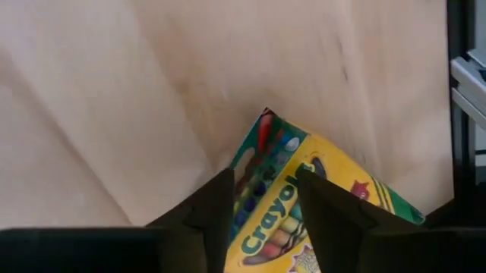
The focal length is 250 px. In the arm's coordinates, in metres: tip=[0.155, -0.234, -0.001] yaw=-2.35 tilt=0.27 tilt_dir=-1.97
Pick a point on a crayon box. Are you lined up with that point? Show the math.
Crayon box: at (287, 196)
Where the gripper would land: (267, 181)
Gap right in the image ≈ 0.002 m
Gap up in the image ≈ 0.001 m
Image right, in the arm's axes = (cos(yaw), sin(yaw)) = (cos(-2.35), sin(-2.35)) = (-0.703, -0.711)
Image up, in the arm's axes = (-sin(yaw), cos(yaw)) = (0.711, -0.703)
Move = gap right * image right + gap up * image up = 0.002 * (-0.703, -0.711) + 0.001 * (0.711, -0.703) = (-0.001, -0.002) m
New position = tip + move = (0.155, -0.234) + (-0.001, -0.002) = (0.154, -0.236) m
Length of the move = sqrt((-0.001)^2 + (-0.002)^2) = 0.002 m
Lined up (within 0.02 m)? 0.002 < 0.02, so yes
